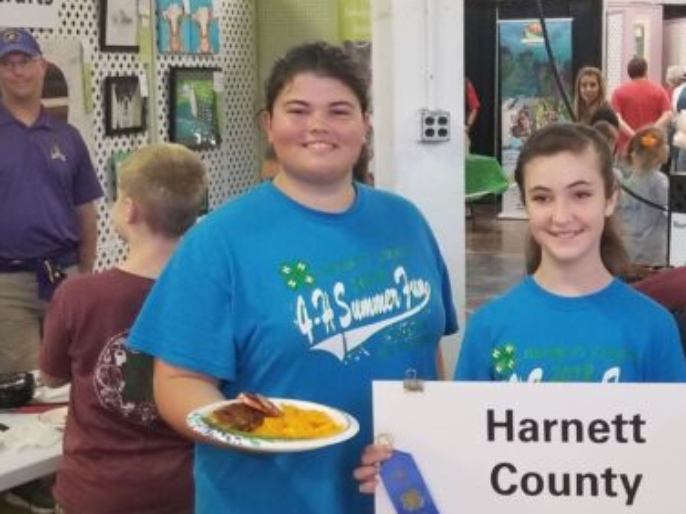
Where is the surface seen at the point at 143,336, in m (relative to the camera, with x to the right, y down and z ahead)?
(-0.31, 0.13, 2.26)

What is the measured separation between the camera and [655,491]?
213cm

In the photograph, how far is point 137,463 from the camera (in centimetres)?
316

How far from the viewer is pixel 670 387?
6.83 ft

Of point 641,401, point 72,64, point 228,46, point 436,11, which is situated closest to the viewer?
point 641,401

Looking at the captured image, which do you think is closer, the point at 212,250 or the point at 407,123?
the point at 212,250

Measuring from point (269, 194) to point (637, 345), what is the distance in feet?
2.15

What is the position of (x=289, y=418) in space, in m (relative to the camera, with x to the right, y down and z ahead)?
(-0.08, 0.25, 2.13)

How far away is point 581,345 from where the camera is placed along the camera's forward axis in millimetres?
2245

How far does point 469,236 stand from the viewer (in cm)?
1368

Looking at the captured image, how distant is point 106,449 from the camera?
3.18 m

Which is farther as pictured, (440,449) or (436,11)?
(436,11)

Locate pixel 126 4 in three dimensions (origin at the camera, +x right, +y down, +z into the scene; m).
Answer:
(-1.08, -1.29, 7.40)

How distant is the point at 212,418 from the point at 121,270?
1.22 m

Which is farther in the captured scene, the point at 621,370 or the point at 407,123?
the point at 407,123

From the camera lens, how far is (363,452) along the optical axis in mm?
2238

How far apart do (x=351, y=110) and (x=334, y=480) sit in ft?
1.99

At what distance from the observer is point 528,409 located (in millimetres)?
2152

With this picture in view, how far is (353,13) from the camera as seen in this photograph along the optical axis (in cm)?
863

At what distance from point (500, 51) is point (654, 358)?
12997mm

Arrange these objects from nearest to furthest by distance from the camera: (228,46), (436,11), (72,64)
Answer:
(436,11) → (72,64) → (228,46)

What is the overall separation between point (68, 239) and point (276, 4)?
3262 mm

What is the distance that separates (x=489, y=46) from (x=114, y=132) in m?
8.60
